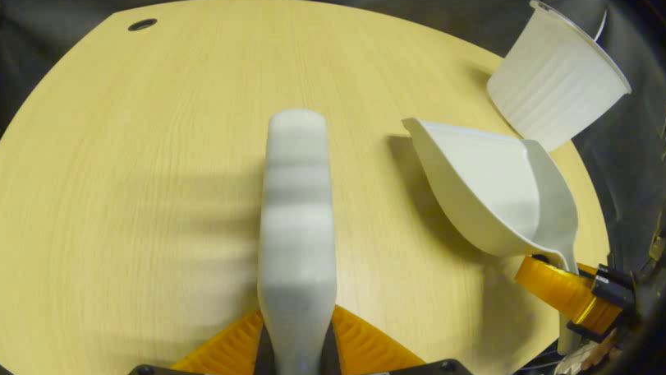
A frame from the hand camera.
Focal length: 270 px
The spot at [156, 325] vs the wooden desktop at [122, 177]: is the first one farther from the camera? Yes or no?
No
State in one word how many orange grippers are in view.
Two
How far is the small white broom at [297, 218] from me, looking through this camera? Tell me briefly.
The small white broom at [297, 218] sits about 11.4 centimetres away.
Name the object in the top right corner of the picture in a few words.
white plastic bin
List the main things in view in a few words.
table, dustpan, bin, white-handled object, orange grippers
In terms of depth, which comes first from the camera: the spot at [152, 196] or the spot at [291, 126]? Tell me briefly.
The spot at [291, 126] is nearer.
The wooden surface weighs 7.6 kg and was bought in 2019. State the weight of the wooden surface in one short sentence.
The wooden surface weighs 7.6 kg.
